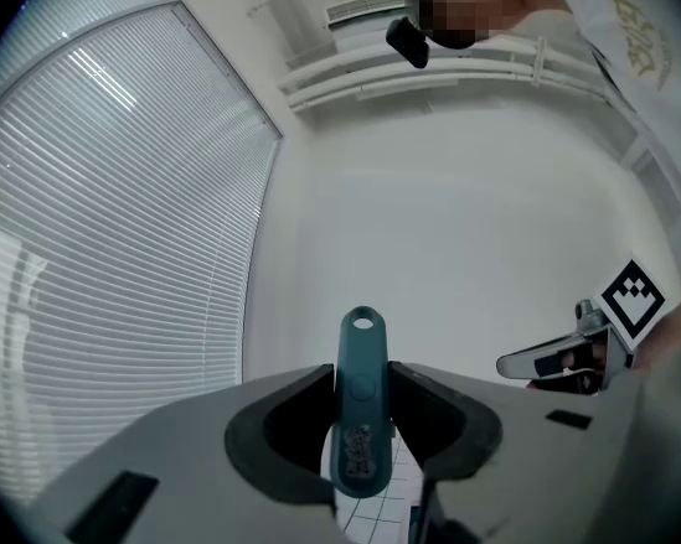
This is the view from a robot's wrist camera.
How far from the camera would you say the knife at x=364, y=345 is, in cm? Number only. 10.6
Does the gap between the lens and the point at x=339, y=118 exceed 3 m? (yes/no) No.
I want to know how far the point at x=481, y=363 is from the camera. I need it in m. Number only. 0.586
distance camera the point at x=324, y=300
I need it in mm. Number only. 919
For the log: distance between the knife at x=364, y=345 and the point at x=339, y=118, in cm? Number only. 188.5
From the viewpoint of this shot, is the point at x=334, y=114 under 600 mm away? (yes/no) No.
